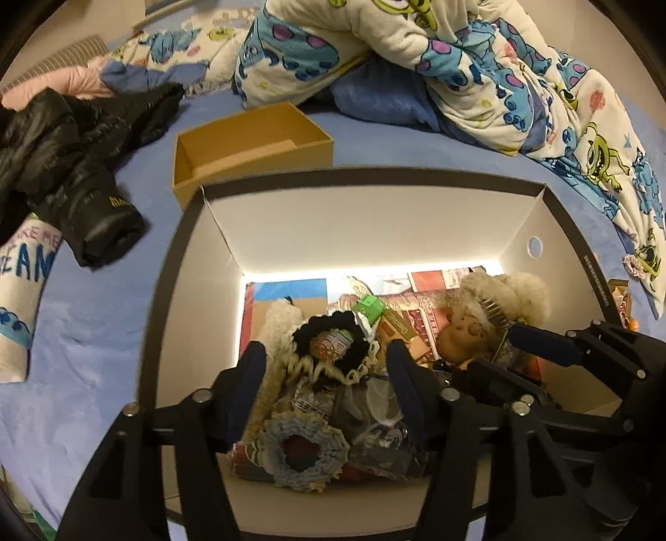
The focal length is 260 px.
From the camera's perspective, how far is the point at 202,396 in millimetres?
71

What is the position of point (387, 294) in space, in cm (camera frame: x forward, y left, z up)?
(23.7, -5.8, -1.5)

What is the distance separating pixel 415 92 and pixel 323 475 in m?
0.567

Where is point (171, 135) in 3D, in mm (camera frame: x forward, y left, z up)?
(479, 386, 356)

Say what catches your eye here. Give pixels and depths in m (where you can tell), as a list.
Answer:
- empty tan cardboard box [250, 141]: 0.379 m
- blue-grey scrunchie [306, 454]: 0.146 m
- monster-print blanket [500, 83]
- fluffy white hat [500, 299]: 0.166 m
- printed pillow [25, 291]
- black puffer jacket [71, 166]

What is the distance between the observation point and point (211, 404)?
6.9 cm

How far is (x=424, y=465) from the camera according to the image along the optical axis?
118 mm

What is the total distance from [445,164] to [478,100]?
0.544 ft

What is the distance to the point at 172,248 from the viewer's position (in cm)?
13.2

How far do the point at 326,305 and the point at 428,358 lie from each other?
104mm

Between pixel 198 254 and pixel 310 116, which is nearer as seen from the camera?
pixel 198 254

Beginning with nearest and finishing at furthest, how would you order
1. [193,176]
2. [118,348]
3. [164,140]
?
[118,348], [193,176], [164,140]

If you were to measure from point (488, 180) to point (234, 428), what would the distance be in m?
0.227

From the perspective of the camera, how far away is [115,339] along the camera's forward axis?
20.8cm

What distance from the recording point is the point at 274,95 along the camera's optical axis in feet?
1.372

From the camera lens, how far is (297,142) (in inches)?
15.06

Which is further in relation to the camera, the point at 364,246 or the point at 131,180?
the point at 131,180

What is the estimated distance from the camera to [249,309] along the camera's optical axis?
0.232m
